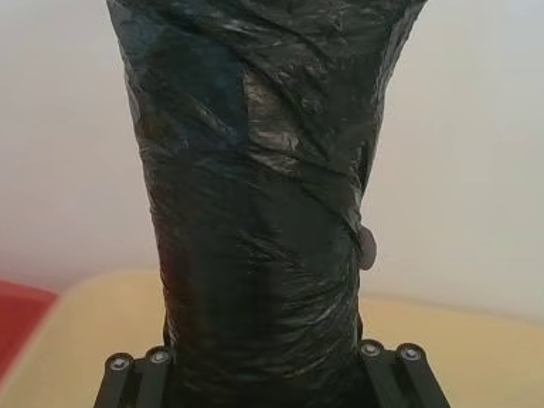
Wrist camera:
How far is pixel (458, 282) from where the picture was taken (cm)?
35.9 cm.
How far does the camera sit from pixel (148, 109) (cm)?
10.4 cm.
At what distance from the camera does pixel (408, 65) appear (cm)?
29.3 cm.
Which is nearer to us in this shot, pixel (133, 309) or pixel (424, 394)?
Pixel (424, 394).
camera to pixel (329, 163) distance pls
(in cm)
10.8 cm.
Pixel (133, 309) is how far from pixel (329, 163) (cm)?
26.5 cm.
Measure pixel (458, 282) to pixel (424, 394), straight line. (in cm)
23.4 cm.
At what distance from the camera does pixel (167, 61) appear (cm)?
9.7 cm.
